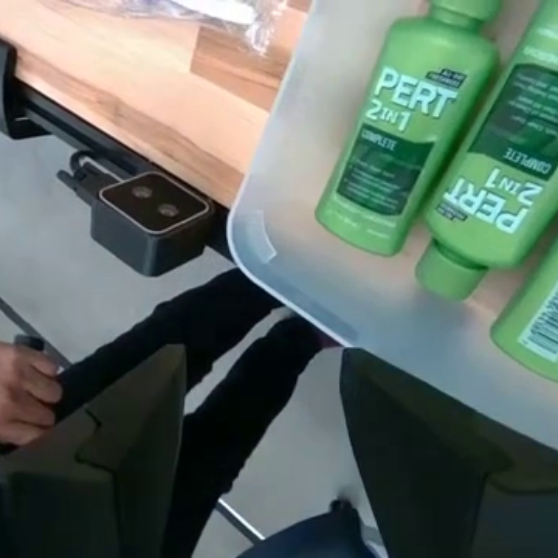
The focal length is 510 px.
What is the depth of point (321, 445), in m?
1.218
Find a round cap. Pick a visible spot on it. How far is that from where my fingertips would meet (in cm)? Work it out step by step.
Where the fingertips would meet: at (265, 368), depth ≈ 10.9 cm
Round cap: at (448, 276), depth ≈ 18.4 cm
Ahead = object depth − fingertip depth = 18.4 − 10.9 = 7.5 cm
Right of the fingertips ≈ 7.5 cm
Down from the fingertips ≈ -2.1 cm
Distance = √(ahead² + right² + down²) = √(7.5² + 7.5² + (-2.1)²) = 10.8 cm
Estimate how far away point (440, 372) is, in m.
0.176
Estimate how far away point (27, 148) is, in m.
1.603
